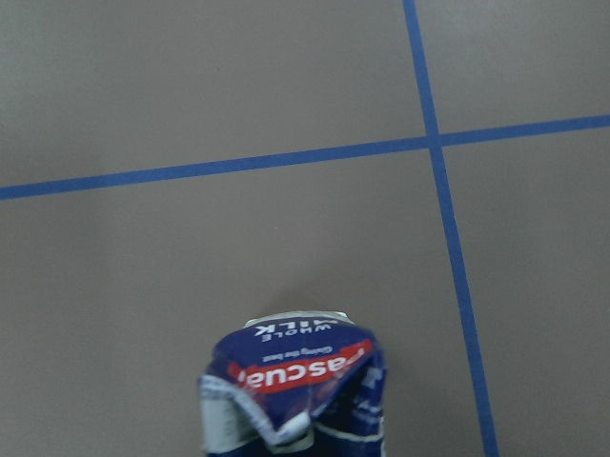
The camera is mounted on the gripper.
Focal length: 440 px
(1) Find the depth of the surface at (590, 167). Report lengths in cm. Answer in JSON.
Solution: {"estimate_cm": 35.2}
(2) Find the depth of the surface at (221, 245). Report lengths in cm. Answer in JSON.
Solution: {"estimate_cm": 33.7}
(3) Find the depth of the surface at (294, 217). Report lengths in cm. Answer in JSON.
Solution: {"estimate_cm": 34.1}
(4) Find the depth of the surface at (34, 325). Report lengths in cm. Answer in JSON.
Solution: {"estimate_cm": 32.5}
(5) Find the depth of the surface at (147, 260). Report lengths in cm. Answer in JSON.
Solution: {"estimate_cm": 33.4}
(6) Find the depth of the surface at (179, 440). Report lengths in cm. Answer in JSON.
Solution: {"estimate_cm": 31.4}
